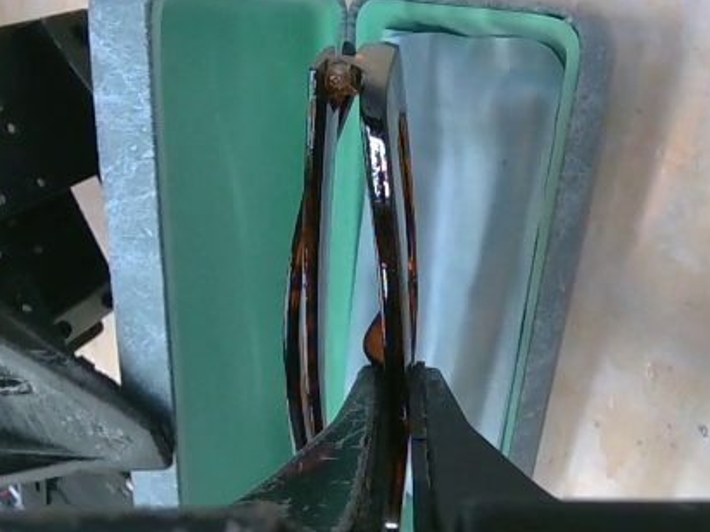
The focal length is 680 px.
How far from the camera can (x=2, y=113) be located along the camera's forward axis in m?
0.212

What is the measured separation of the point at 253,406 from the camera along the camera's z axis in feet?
0.564

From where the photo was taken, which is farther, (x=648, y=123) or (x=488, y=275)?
(x=488, y=275)

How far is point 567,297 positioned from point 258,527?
0.487 feet

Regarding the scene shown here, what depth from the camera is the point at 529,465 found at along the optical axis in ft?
0.605

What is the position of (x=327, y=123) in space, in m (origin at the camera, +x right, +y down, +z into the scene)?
(-0.005, -0.025, 0.121)

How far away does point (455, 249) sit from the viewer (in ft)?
0.605

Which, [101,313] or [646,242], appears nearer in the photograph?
[646,242]

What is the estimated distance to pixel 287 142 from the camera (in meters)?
0.164

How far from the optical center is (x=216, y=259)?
5.96 inches

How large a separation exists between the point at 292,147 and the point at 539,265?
67 mm

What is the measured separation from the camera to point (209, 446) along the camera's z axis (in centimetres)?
16.1

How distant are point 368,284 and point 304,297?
0.067m

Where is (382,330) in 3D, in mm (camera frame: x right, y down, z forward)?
(5, 12, 125)

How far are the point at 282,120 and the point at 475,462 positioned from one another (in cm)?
9.9

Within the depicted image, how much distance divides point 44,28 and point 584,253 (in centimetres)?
17.5

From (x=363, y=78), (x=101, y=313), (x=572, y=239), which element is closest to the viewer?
(x=363, y=78)

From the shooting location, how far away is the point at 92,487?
1.283 ft

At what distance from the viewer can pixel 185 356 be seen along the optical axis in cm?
15.0

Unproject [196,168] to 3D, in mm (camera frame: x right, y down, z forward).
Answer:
(-32, -20, 141)

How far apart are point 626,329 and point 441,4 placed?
0.091 metres

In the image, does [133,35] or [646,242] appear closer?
[133,35]

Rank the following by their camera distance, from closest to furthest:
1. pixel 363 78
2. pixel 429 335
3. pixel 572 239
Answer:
pixel 363 78 → pixel 572 239 → pixel 429 335
